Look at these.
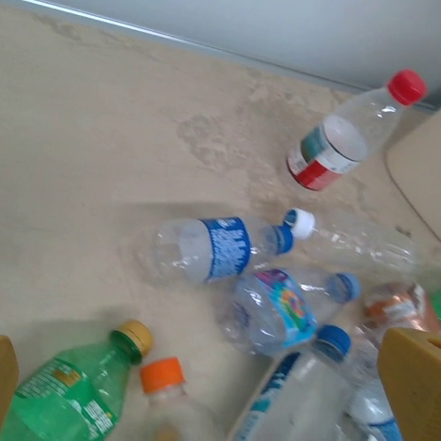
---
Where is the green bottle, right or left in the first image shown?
Left.
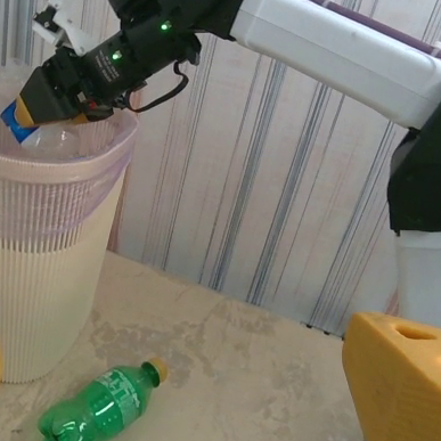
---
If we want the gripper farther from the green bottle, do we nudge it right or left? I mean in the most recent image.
Right.
